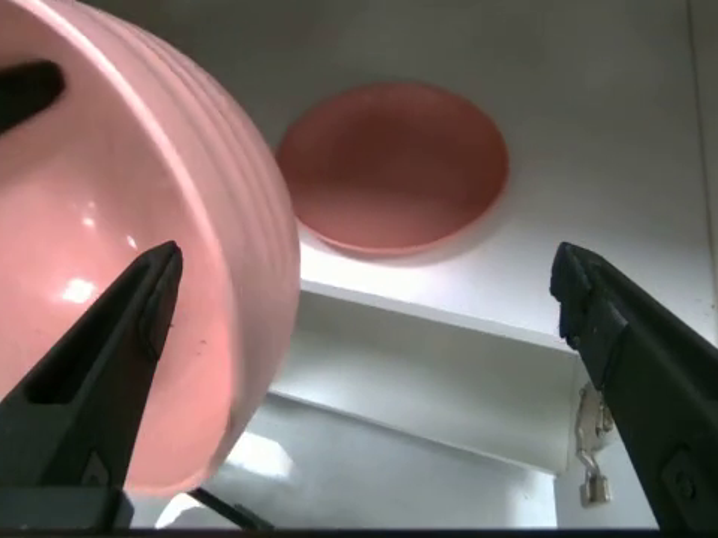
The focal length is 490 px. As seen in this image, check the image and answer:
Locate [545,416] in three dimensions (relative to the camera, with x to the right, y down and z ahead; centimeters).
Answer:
(20.0, 16.0, 54.0)

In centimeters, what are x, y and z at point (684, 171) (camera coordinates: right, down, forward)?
(22.1, -6.7, 34.3)

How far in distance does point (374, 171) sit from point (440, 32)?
0.615 ft

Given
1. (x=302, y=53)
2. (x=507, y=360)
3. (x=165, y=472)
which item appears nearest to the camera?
(x=165, y=472)

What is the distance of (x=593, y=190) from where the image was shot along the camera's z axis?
0.339m

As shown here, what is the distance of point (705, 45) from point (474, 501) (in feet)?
1.737

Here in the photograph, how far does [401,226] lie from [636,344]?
0.767 ft

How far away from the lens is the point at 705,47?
40.0 centimetres

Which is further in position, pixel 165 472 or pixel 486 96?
pixel 486 96

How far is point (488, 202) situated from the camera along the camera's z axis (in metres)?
0.315

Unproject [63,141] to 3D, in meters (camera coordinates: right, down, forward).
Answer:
(-0.105, -0.046, 0.169)

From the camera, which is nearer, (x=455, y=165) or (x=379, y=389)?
(x=455, y=165)

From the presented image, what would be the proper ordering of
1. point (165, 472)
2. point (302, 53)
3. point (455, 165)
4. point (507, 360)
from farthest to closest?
1. point (507, 360)
2. point (302, 53)
3. point (455, 165)
4. point (165, 472)

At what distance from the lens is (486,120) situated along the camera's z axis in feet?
1.181

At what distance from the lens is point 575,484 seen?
464 mm

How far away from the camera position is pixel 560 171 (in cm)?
35.0

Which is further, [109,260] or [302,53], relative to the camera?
[302,53]

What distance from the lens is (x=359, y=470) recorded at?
64.2 cm

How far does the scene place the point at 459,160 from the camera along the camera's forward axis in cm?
35.0

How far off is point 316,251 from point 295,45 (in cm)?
23.6

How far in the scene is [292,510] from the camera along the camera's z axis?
624 millimetres

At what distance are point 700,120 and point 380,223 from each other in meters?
0.259

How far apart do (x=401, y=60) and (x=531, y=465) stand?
42.5cm
